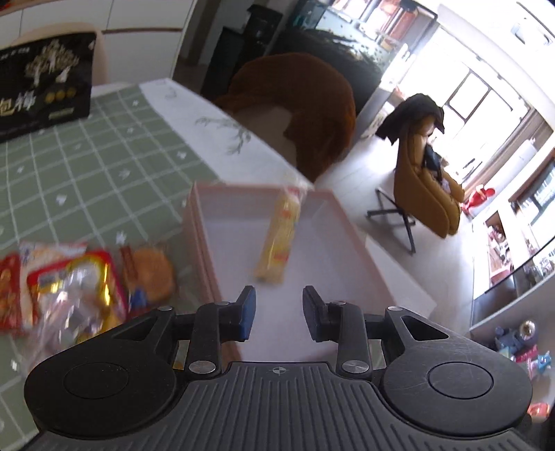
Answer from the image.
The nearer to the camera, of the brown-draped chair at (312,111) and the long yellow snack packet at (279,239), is the long yellow snack packet.
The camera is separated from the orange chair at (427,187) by 161.1 centimetres.
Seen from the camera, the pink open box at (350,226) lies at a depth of 34.3 centimetres.
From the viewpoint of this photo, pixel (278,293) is 30.1 centimetres away.
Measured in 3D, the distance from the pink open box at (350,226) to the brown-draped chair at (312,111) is 64.6 centimetres.
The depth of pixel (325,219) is 38.3 centimetres.
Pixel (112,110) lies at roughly 38.2 centimetres from the camera.
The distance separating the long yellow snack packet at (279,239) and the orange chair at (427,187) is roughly 171.5 centimetres.
